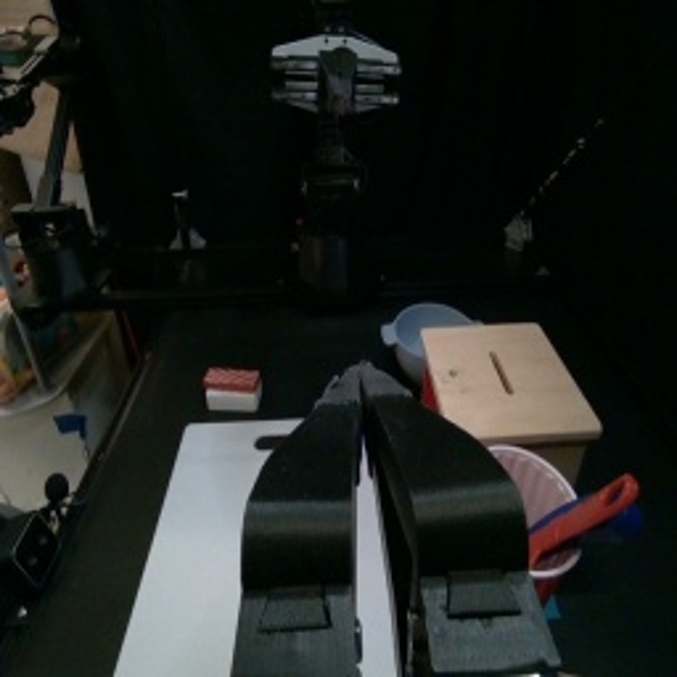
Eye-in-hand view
Of the bare white board seen at (x=212, y=543) and the pink toy seen at (x=236, y=390), the more remote from the camera is the pink toy.
Of pixel (x=207, y=212) and pixel (x=593, y=432), the more remote from the camera is pixel (x=207, y=212).
Of pixel (x=194, y=598) and pixel (x=149, y=122), the more remote from the camera is pixel (x=149, y=122).
Of pixel (x=363, y=487) and pixel (x=19, y=347), the more remote from the camera is pixel (x=19, y=347).
The camera sees pixel (x=477, y=302) at a depth of 0.789 m.
Measured point to point, pixel (x=194, y=598) and the pink toy seen at (x=236, y=390) are 0.223 m apart.
